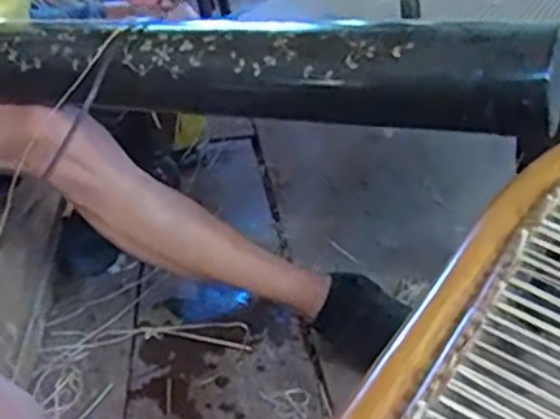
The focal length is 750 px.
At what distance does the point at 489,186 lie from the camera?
5.142 ft

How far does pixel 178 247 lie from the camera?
3.124 ft

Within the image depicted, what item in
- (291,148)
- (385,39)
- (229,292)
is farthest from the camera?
(291,148)

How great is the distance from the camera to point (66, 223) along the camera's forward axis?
1384mm

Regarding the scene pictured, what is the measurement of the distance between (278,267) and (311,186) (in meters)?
0.729

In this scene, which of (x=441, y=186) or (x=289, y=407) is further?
(x=441, y=186)

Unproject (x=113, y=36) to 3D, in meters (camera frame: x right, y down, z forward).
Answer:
(-0.183, -0.190, 0.825)

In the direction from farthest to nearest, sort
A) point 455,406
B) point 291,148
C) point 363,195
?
1. point 291,148
2. point 363,195
3. point 455,406

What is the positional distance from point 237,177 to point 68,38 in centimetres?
87.7

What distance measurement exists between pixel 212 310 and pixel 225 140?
696mm

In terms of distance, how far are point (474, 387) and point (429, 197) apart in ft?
3.952

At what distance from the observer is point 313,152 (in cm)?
185.7

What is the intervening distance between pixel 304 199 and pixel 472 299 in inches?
47.06

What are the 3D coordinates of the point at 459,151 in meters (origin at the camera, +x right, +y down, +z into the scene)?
(0.391, -0.127, 1.637)

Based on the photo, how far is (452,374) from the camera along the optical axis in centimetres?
41.0

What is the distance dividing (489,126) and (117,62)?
39.9cm

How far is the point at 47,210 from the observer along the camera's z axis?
1371mm

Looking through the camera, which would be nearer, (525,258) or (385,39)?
(525,258)

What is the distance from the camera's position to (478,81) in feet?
2.110

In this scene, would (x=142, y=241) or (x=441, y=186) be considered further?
(x=441, y=186)

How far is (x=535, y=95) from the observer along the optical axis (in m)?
0.612

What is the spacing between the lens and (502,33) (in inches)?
25.46

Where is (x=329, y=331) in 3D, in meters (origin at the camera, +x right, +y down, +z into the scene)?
(0.065, 0.160, 0.987)
